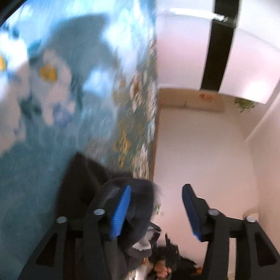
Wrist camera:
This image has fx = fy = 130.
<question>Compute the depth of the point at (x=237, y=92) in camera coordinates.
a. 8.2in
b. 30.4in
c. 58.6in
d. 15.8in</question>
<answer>c.</answer>
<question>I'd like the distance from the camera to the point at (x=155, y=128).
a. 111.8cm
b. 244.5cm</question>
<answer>a.</answer>
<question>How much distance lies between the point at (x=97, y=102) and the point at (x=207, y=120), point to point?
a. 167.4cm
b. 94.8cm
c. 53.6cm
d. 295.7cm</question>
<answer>d.</answer>
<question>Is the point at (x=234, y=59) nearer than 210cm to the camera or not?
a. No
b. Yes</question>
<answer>b.</answer>
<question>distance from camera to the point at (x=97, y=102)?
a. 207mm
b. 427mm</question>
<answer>a.</answer>
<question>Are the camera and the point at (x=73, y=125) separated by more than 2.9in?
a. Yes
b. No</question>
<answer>a.</answer>
